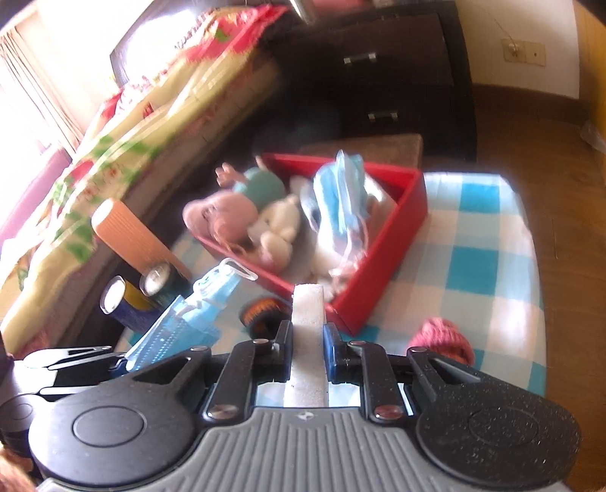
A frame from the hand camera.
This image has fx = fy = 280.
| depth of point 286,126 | 79.7 cm. |
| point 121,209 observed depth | 31.2 cm. |
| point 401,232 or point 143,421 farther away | Point 401,232. |
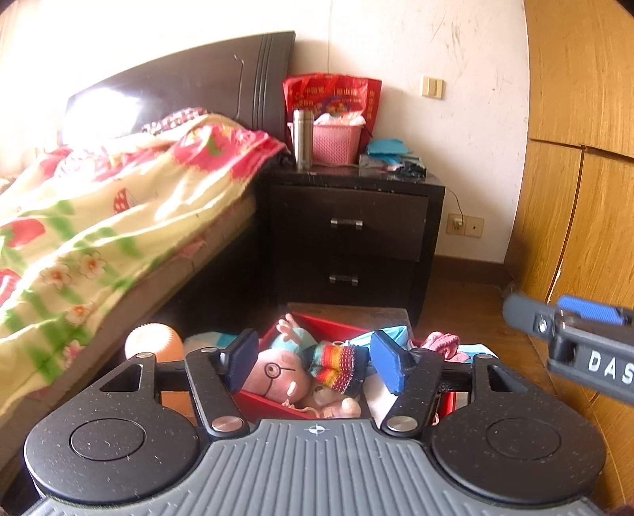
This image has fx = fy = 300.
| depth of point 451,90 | 92.6 cm. |
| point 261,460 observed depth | 4.9 cm. |
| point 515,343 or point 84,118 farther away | Point 84,118. |
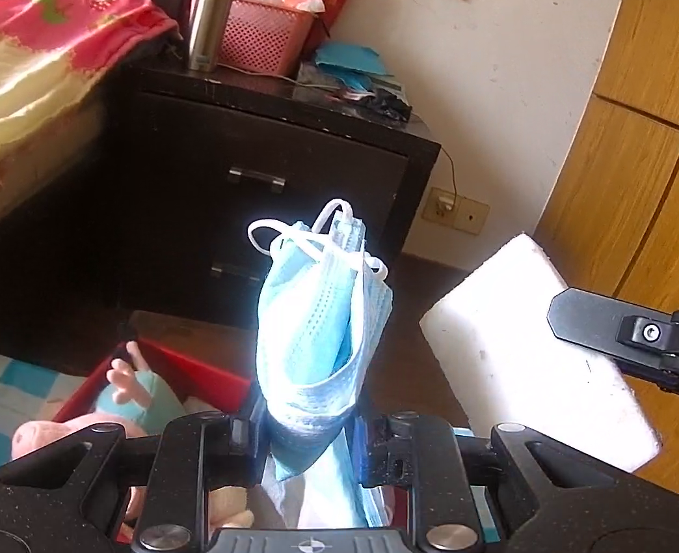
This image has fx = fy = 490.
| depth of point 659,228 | 75.9 cm. |
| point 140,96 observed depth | 69.4 cm. |
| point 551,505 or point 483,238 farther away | Point 483,238. |
